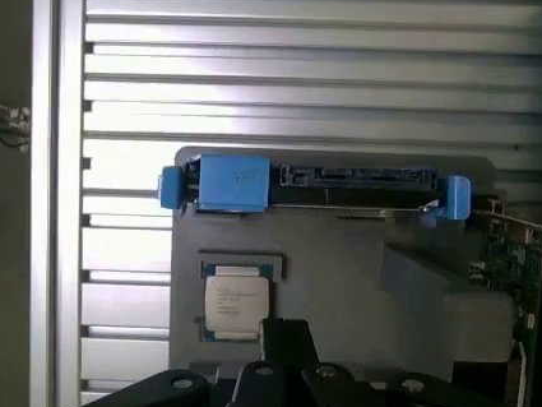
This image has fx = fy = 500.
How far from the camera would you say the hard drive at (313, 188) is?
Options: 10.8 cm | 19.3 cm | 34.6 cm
19.3 cm
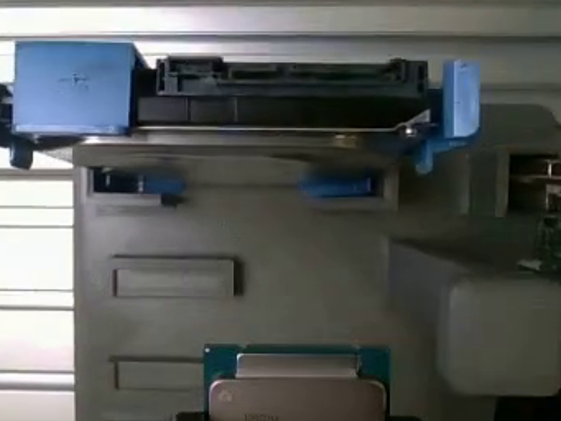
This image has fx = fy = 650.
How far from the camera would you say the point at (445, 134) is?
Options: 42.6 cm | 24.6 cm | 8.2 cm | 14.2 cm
14.2 cm
